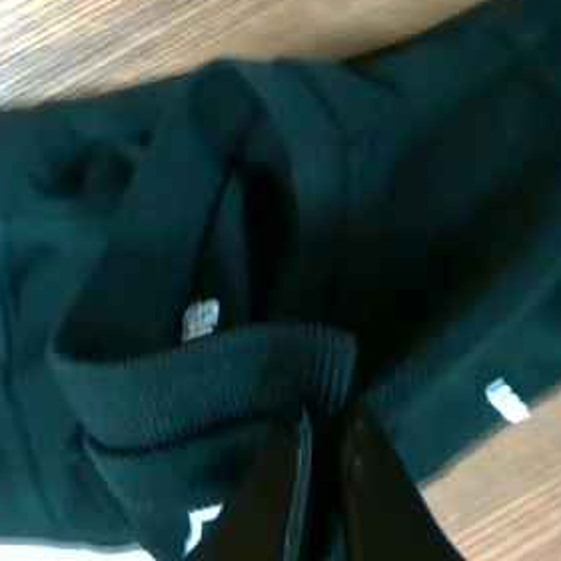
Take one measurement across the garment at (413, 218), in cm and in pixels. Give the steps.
Real size ≈ 15.4 cm
Opposite edges: (367, 56), (477, 436)
Size in the image = √((477 − 367)² + (436 − 56)²) = 396 px
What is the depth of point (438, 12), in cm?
23.0
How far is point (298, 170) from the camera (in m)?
0.20
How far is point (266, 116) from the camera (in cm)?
20.5
